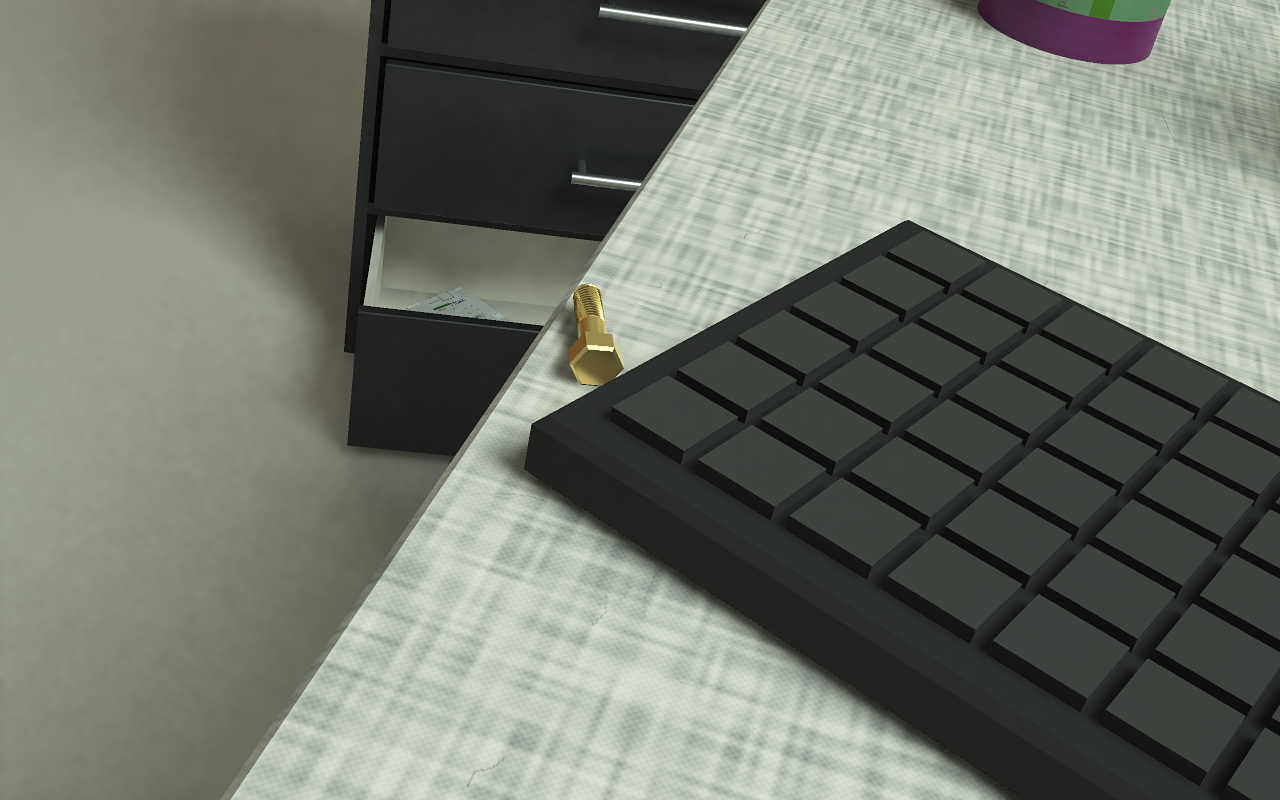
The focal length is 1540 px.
Prompt: what is distance of the bolt near (593, 342) to the camera
Response: 11.7 inches

Prompt: What's the camera's distance to pixel (258, 11)?
Response: 85.7 inches

Prompt: How far from the camera would you say pixel (1198, 406) is?
Response: 11.9 inches

Prompt: Depth of pixel (541, 545) from the viewer?
Response: 10.2 inches

Prompt: What is the depth value of pixel (49, 30)?
Response: 79.0 inches

